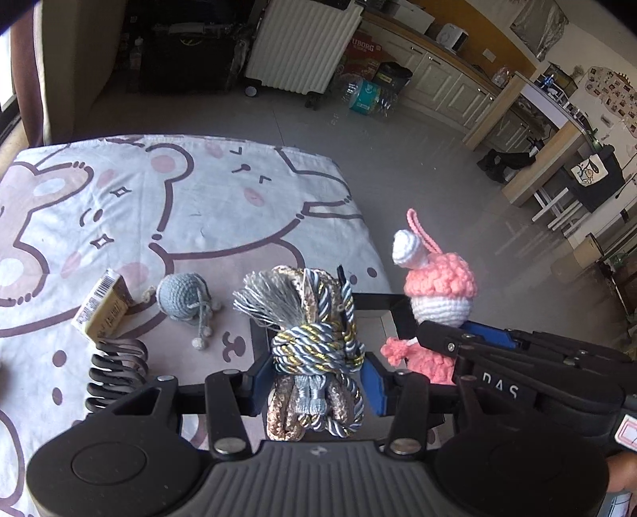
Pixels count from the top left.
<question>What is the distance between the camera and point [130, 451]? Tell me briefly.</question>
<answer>Looking through the camera, point [130, 451] is about 43 mm away.</answer>
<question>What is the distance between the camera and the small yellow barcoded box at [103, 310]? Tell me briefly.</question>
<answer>Looking through the camera, the small yellow barcoded box at [103, 310] is about 242 mm away.</answer>
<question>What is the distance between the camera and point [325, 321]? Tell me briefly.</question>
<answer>Looking through the camera, point [325, 321] is about 133 mm away.</answer>
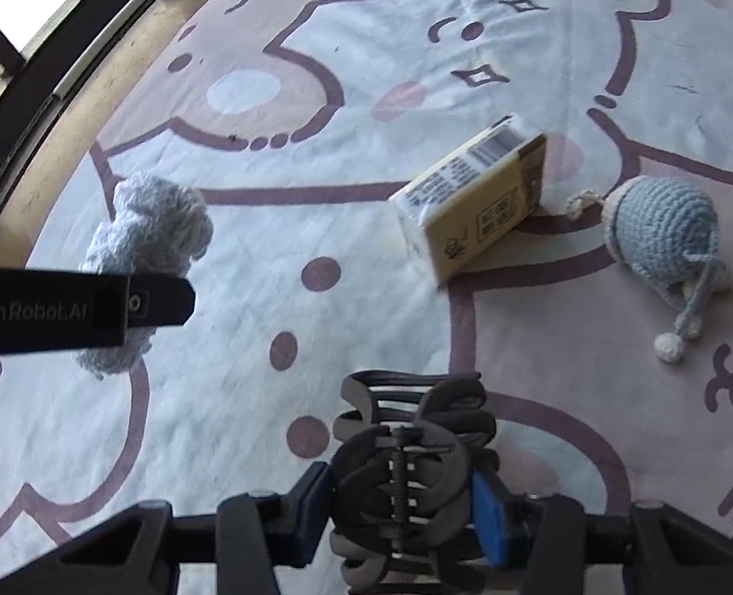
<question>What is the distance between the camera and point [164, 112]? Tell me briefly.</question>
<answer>Looking through the camera, point [164, 112] is about 349 mm away.</answer>
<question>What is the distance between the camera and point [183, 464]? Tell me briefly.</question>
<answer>Looking through the camera, point [183, 464] is about 231 mm away.</answer>
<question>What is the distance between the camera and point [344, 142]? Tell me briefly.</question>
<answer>Looking through the camera, point [344, 142] is about 292 mm away.</answer>
